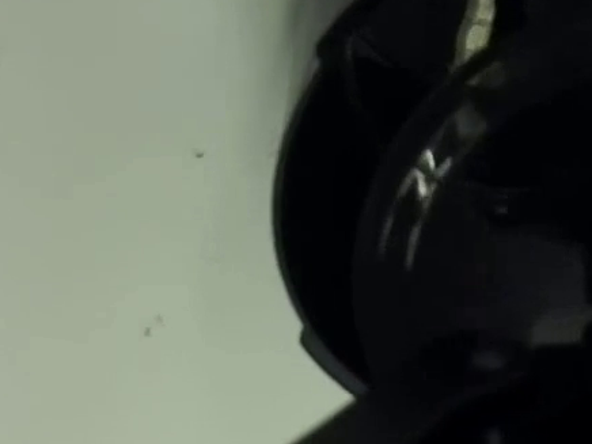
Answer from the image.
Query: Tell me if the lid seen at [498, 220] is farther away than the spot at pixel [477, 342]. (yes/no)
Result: yes
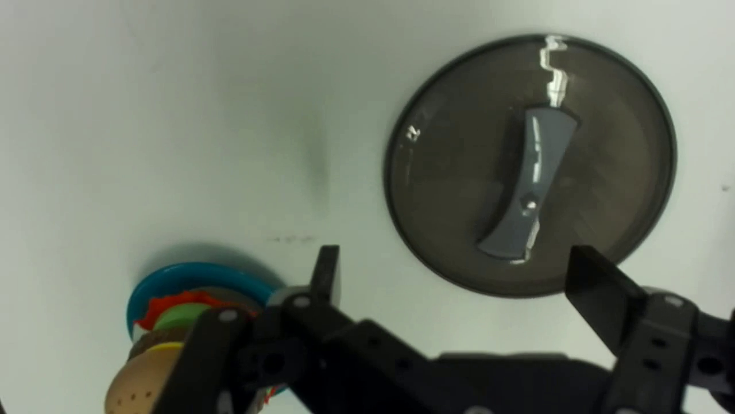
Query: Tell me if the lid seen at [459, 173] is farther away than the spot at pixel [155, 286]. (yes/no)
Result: no
